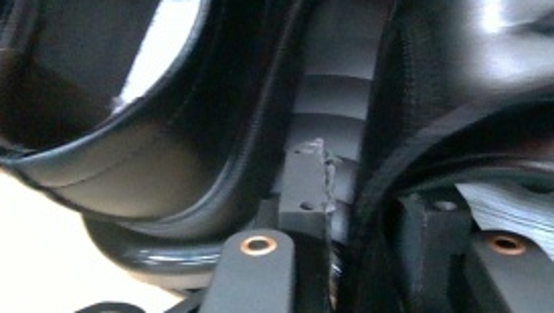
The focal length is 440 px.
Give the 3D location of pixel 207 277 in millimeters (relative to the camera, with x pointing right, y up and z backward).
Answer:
(-29, -51, -190)

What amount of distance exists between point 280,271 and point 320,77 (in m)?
0.14

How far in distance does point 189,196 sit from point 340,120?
0.242 feet

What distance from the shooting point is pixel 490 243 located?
7.1 centimetres

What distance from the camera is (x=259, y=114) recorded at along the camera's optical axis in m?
0.17

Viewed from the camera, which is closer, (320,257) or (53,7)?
(320,257)

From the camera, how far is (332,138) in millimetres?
192

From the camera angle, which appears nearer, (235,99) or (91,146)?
(91,146)

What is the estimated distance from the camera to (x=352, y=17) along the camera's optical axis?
0.20 m

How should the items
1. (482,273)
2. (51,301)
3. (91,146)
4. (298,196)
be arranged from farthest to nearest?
(51,301) → (91,146) → (298,196) → (482,273)

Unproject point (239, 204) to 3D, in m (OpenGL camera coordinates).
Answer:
(-0.014, -0.019, -0.178)

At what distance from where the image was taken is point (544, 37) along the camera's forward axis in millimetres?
66

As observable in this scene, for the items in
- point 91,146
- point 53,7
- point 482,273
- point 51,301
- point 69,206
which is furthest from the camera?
point 51,301

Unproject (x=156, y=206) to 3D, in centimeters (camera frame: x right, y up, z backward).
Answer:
(-4.2, -1.8, -16.0)

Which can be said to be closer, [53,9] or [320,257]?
[320,257]

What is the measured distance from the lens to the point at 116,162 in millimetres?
130

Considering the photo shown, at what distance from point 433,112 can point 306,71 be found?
0.14m

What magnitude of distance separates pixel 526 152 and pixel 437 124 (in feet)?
0.05

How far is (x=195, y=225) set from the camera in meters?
0.18

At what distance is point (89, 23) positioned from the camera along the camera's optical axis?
182 millimetres

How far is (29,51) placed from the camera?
6.36 inches

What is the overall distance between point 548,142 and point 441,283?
30mm

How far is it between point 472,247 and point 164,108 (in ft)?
0.30
